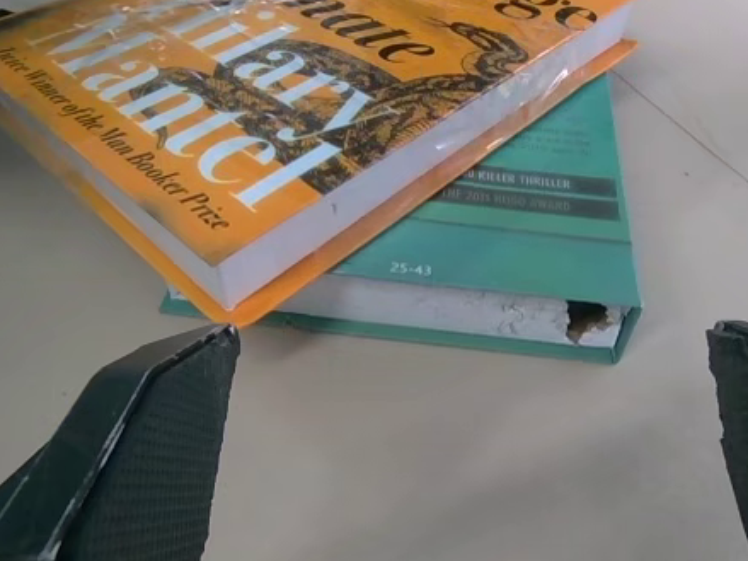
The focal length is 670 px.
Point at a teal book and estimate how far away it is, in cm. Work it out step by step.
Location: (515, 261)
Edges: (435, 196), (549, 355)
Apparent size = sqrt((549 - 435)**2 + (355 - 196)**2) = 196 px
Physical size ~ 6.5 cm
Depth = focal length * physical size / apparent size = 670 * 6.5 / 196 = 22.2 cm
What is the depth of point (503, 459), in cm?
19.2
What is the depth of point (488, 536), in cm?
17.5
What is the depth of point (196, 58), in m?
0.235
